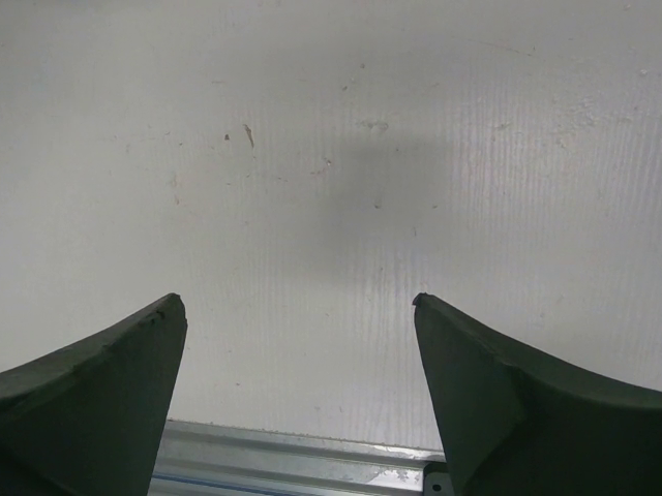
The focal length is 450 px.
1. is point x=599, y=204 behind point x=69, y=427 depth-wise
Yep
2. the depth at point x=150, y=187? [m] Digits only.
0.322
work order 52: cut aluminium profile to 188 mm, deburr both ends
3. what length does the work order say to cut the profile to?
it says to cut it to 188 mm.
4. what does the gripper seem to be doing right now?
it's hovering open over a mostly bare, scuffed surface, not holding anything.
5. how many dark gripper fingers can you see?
two
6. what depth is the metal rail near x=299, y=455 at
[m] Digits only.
0.360
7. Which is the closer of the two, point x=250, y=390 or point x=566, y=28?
point x=566, y=28
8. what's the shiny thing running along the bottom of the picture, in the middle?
a silver metal rail
